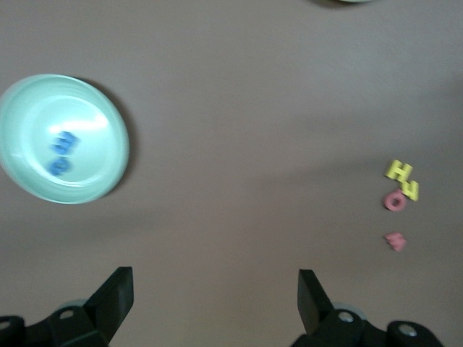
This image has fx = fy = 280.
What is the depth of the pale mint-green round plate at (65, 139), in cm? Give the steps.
True span ≈ 19.9 cm
Opposite edges: (64, 76), (64, 203)
Span in the image = 203 - 76 = 127 px
Depth = focal length × true span / span in the image = 280 × 19.9 / 127 = 43.9 cm
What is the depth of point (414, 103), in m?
0.457
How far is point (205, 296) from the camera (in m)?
0.525
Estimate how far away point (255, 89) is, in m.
0.445
